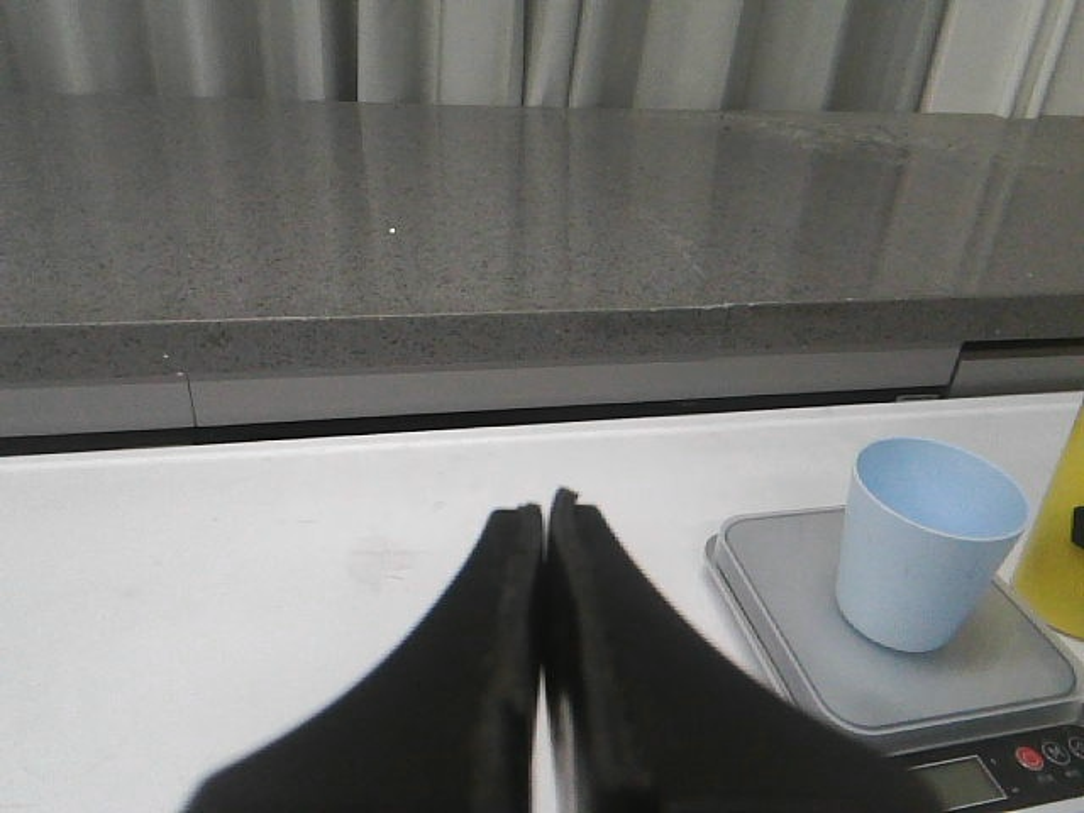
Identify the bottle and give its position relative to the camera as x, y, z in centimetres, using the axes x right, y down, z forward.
(28.2, 11.6, 46.8)

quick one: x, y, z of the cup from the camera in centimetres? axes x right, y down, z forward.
(19.2, 7.0, 40.0)

